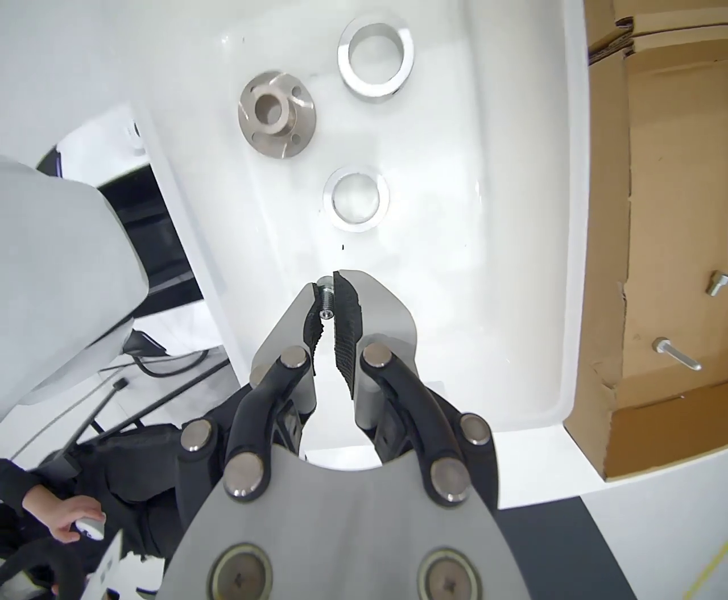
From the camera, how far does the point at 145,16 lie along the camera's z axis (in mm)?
179

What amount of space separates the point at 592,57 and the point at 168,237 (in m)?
0.755

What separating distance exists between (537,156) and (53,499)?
109.8cm

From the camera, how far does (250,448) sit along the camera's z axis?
62 mm

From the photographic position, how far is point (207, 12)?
17.6cm

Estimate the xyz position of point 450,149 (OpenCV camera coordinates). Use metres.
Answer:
(0.076, -0.103, 0.193)

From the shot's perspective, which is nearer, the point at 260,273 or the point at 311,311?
the point at 311,311

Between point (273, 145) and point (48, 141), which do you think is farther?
point (48, 141)

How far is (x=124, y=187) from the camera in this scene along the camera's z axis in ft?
1.853

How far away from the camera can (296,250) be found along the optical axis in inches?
9.26

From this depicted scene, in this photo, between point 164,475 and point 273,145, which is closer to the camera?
point 273,145

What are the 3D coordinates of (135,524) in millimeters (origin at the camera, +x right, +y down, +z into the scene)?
(-604, 679, 740)

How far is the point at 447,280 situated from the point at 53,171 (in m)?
0.860

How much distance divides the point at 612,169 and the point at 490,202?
0.249 ft

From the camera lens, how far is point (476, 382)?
263 mm

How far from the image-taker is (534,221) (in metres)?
0.204

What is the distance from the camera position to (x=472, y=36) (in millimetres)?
166
